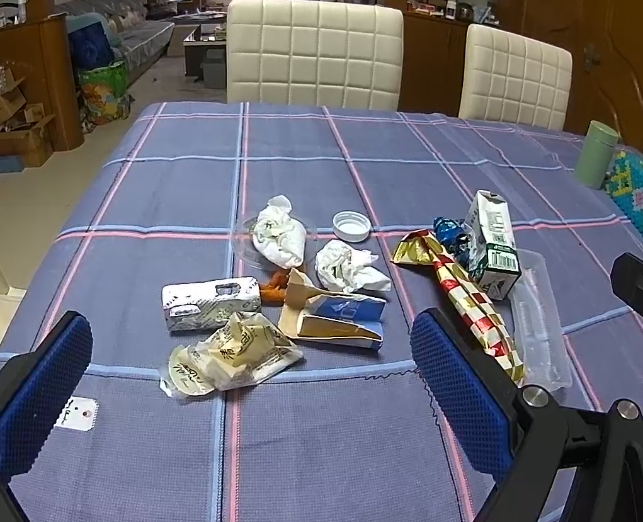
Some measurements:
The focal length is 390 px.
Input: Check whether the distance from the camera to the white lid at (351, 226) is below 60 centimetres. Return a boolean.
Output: true
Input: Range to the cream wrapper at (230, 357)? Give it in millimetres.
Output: Depth: 245 millimetres.
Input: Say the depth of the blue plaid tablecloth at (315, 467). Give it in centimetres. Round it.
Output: It's about 22 centimetres away.
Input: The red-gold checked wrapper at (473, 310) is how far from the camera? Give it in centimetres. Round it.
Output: Around 29 centimetres.
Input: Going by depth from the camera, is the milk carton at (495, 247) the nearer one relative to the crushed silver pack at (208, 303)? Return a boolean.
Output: false
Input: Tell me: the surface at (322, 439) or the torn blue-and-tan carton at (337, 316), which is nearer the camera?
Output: The surface at (322, 439), it seems.
